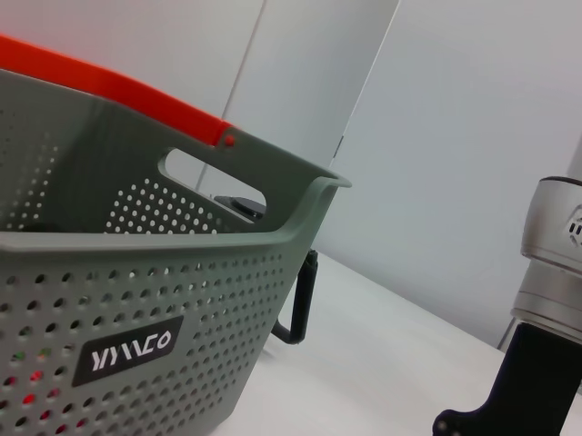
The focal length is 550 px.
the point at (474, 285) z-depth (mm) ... 922
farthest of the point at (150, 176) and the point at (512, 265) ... point at (512, 265)
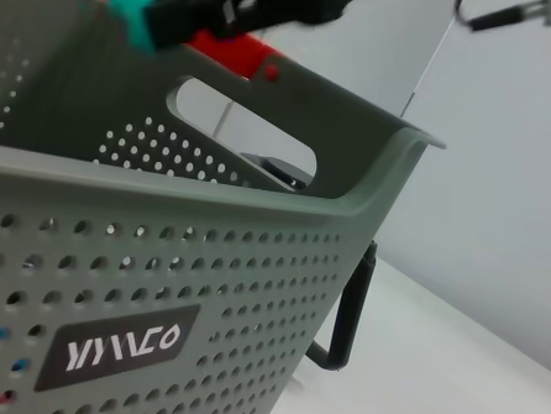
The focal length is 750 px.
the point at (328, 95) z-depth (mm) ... 402
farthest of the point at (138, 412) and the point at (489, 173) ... point at (489, 173)
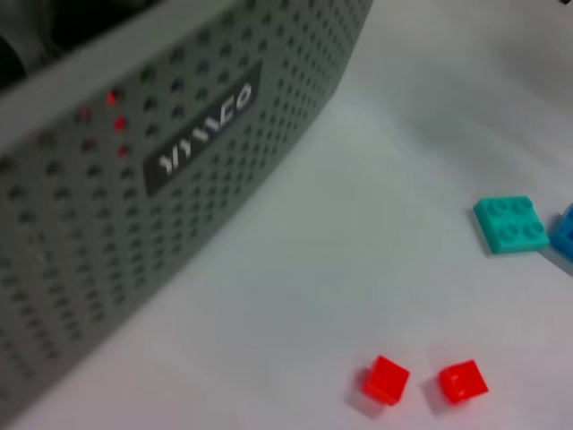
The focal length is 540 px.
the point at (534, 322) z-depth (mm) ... 289
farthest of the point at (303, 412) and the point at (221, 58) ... point at (303, 412)
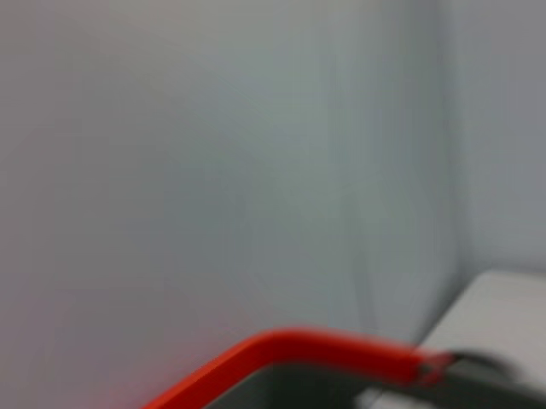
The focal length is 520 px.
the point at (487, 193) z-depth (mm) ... 827
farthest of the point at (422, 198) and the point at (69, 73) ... point at (422, 198)
